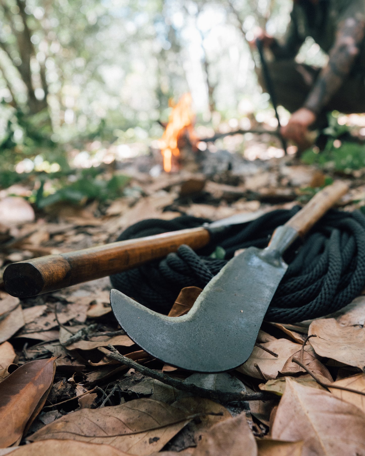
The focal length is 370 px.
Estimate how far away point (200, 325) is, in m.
0.369
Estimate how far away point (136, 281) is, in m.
0.500
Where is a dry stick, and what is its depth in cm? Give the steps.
Pixel: (179, 382)
Endpoints: (97, 348), (270, 396)
Apparent span = √((270 - 97)² + (396 - 348)²) = 180 px
Actual span ≈ 16.8 cm
Depth = focal length · actual span / apparent span = 370 · 16.8 / 180 = 34.5 cm
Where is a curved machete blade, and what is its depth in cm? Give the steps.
Pixel: (209, 317)
Endpoints: (142, 347), (287, 266)
Apparent span = √((287 - 142)² + (347 - 266)²) = 166 px
Actual span ≈ 16.3 cm
Depth = focal length · actual span / apparent span = 370 · 16.3 / 166 = 36.3 cm
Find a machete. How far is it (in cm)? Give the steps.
Pixel: (106, 258)
Endpoints: (4, 283), (262, 214)
Apparent span = √((262 - 4)² + (283 - 214)²) = 267 px
Actual span ≈ 29.8 cm
Depth = focal length · actual span / apparent span = 370 · 29.8 / 267 = 41.3 cm
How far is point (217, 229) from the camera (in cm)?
59.7
